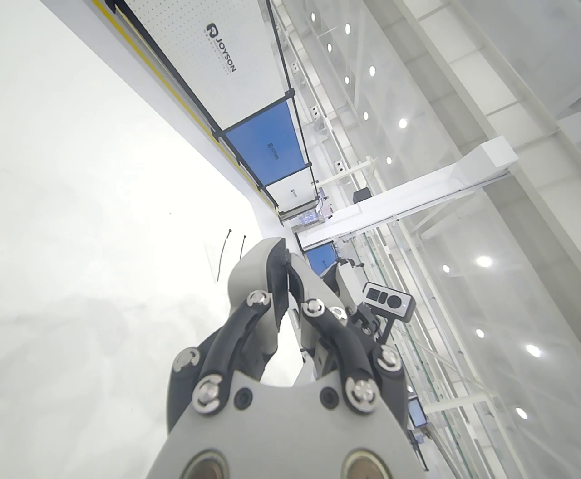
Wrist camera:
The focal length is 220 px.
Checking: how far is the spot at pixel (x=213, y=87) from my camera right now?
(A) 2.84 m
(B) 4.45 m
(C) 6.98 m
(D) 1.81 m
(D)

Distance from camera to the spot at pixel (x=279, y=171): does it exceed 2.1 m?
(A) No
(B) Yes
(B)

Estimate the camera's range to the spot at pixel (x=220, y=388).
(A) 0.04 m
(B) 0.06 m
(B)

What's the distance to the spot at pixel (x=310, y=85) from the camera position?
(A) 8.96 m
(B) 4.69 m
(B)

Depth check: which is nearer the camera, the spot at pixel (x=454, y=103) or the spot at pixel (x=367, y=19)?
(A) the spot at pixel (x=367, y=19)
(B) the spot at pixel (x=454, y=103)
(B)

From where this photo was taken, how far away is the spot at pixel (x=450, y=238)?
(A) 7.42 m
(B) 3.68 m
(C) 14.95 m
(B)

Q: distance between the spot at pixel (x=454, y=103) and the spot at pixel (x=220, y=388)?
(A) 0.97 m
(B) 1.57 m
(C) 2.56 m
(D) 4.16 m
(D)

